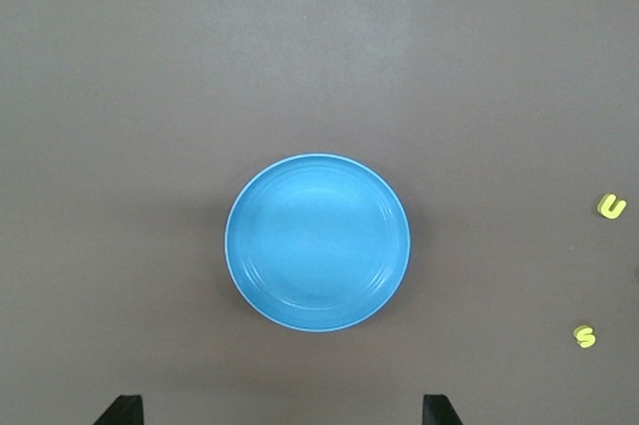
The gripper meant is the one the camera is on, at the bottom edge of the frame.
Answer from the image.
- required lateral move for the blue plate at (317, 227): right
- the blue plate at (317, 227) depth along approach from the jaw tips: 35.9 centimeters
